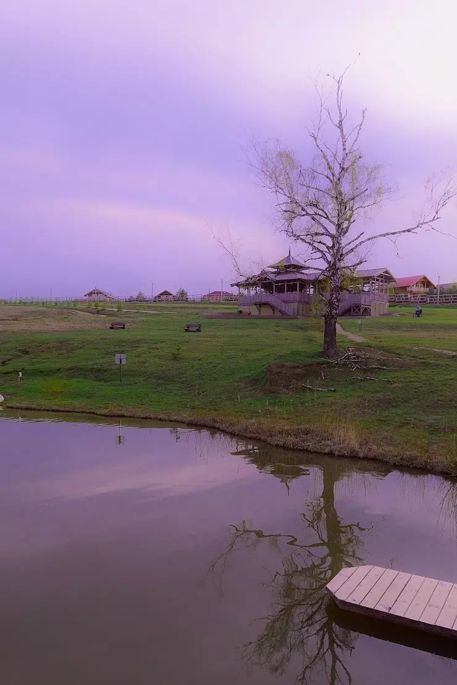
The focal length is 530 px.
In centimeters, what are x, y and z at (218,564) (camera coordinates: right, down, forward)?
(-18, 382, 907)

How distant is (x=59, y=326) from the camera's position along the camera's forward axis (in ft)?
148

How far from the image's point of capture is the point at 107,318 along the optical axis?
53062 millimetres

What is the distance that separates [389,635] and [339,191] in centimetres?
1854

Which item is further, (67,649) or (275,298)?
(275,298)

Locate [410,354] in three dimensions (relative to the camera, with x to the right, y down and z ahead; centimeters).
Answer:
(838, 55, 2417)

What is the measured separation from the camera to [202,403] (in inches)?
872

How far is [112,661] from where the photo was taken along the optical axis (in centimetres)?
655

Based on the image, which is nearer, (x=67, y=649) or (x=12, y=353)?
(x=67, y=649)

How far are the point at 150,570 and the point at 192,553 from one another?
0.90 metres

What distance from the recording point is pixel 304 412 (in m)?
19.3

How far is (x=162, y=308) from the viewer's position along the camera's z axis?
66562 millimetres

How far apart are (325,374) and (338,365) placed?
1.03 metres

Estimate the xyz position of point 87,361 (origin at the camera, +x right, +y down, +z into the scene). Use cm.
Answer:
(-803, 107, 2998)

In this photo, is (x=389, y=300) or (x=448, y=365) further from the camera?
(x=389, y=300)

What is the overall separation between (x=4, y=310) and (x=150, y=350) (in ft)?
118

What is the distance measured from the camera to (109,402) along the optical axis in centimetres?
2342

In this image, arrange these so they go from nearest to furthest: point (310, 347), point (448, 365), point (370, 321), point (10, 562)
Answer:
1. point (10, 562)
2. point (448, 365)
3. point (310, 347)
4. point (370, 321)

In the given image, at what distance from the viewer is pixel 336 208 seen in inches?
891

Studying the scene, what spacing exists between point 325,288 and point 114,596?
39807 mm

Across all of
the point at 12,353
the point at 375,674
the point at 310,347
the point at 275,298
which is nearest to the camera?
the point at 375,674

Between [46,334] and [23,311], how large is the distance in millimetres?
20707

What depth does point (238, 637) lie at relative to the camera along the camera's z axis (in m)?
7.14
